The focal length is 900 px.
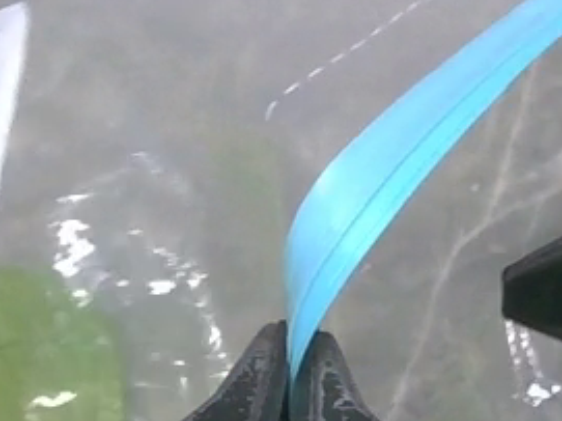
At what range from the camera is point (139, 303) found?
34.8 cm

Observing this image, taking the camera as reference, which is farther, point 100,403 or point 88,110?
point 88,110

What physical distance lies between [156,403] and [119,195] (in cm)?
8.5

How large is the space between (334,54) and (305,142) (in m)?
0.044

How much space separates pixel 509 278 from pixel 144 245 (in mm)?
193

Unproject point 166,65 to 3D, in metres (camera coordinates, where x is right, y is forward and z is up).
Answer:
(-0.048, 0.391, 0.062)

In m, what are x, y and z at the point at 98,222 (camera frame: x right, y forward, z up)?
(-0.071, 0.360, -0.005)

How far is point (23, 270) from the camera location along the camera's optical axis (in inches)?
13.39

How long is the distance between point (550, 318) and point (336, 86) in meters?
0.221

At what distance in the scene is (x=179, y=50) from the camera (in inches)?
15.50

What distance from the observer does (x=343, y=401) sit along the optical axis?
0.108 m

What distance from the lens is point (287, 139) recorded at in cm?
38.7

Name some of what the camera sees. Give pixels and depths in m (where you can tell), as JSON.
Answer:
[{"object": "green food", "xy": [13, 382], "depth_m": 0.325}, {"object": "zip-top bag", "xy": [148, 92], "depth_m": 0.386}, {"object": "zipper", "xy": [438, 113]}]

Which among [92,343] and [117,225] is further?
[117,225]

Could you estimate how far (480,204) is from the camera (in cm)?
38.8

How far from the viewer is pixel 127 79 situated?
15.23 inches

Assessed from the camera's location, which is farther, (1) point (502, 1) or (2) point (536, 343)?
(1) point (502, 1)

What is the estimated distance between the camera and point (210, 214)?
1.211 feet
